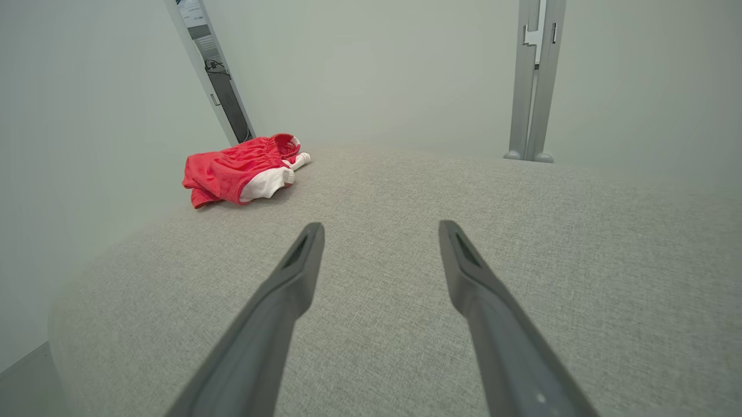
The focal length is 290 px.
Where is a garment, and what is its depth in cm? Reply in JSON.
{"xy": [238, 174], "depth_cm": 37.0}
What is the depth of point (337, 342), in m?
0.203
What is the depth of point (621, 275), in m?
0.197
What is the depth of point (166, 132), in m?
0.769
